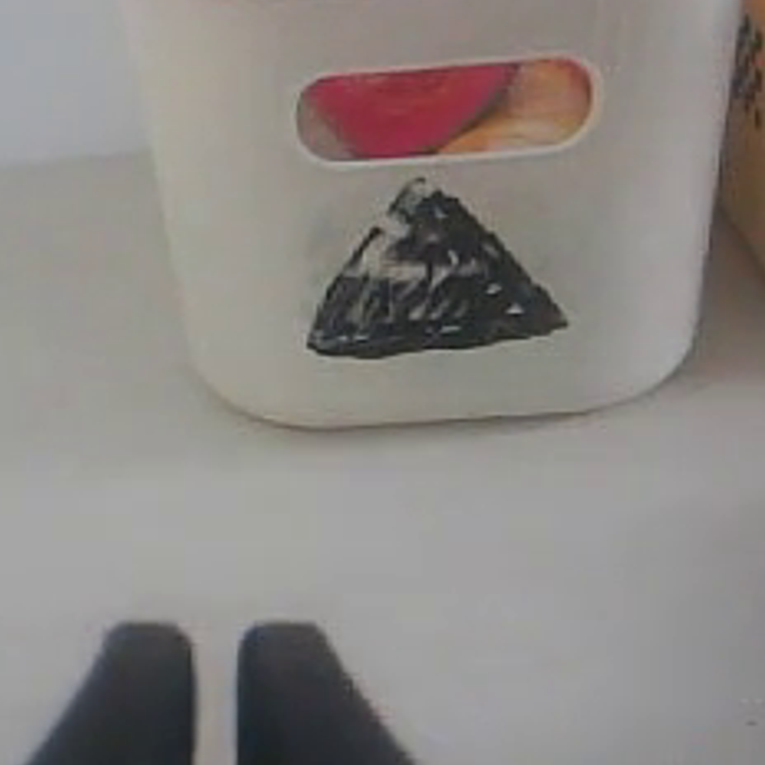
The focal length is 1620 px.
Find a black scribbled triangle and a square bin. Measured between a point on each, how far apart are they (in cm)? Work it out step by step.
Black scribbled triangle: at (430, 285), depth ≈ 44.6 cm
Square bin: at (496, 285), depth ≈ 44.6 cm
Gap across the image ≈ 1.8 cm
Depth gap = 44.6 − 44.6 = 0.0 cm
Distance = √(gap across the image² + depth gap²) = √(1.8² + 0.0²) = 1.8 cm
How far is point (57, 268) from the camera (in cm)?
59.4
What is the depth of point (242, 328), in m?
0.466
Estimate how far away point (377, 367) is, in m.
0.464
